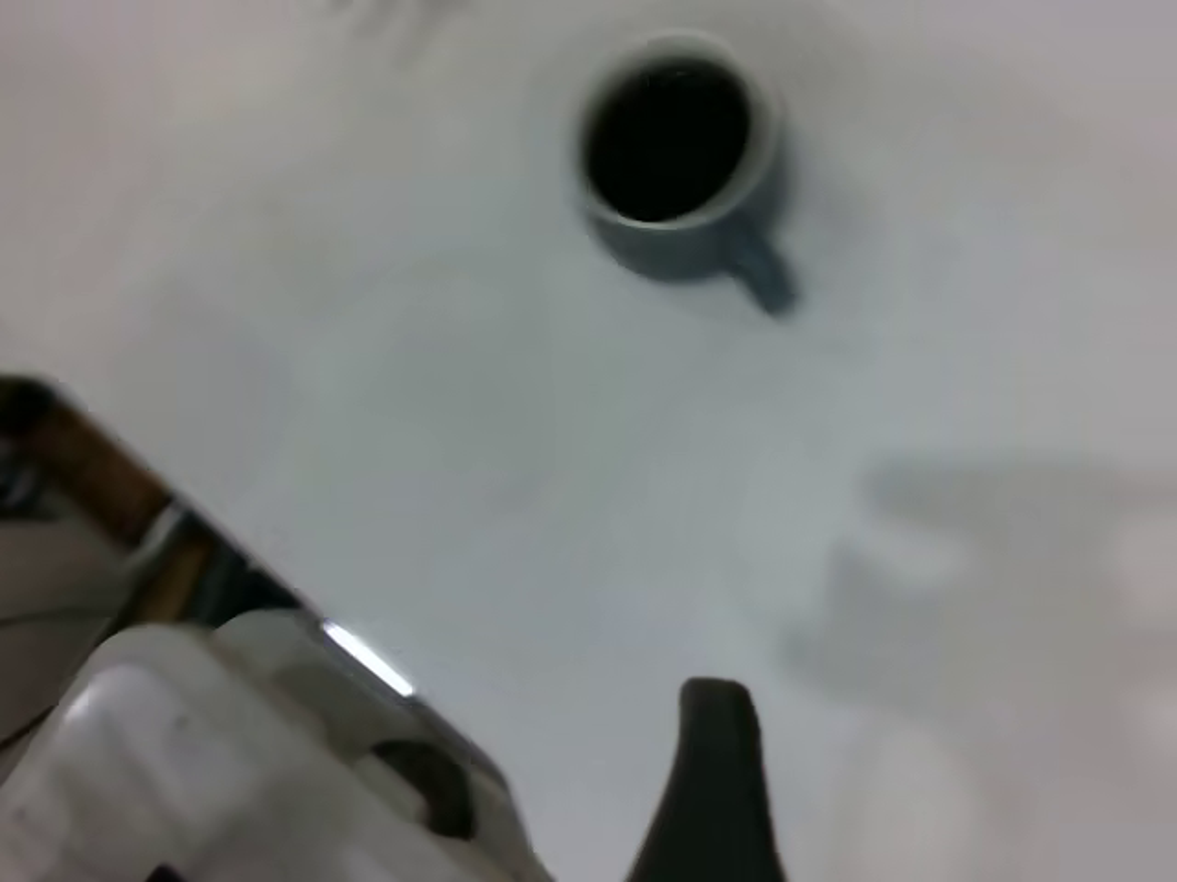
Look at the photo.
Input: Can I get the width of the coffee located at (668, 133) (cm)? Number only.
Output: 7.3
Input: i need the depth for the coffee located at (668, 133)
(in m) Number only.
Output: 0.488
